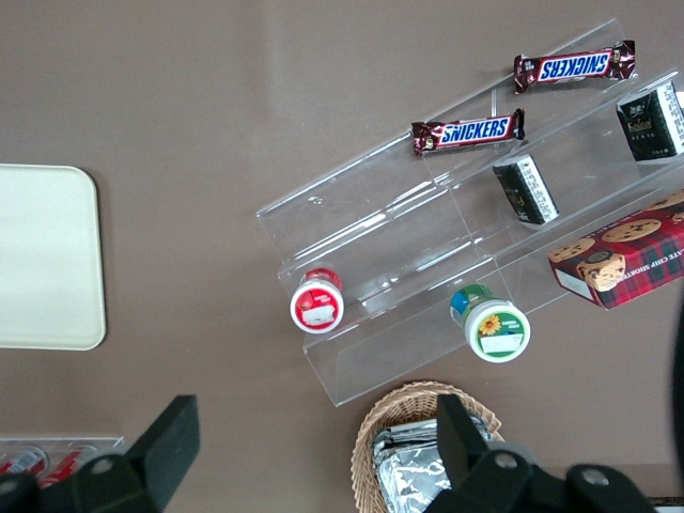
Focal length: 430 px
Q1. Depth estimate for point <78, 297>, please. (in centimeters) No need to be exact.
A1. 58 cm

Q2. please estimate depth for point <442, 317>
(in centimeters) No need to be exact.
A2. 50 cm

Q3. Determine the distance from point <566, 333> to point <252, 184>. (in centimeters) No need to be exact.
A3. 48 cm

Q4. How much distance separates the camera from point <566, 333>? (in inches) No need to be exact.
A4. 23 in

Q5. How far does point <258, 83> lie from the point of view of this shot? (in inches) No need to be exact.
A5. 21 in

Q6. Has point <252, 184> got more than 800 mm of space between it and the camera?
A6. no

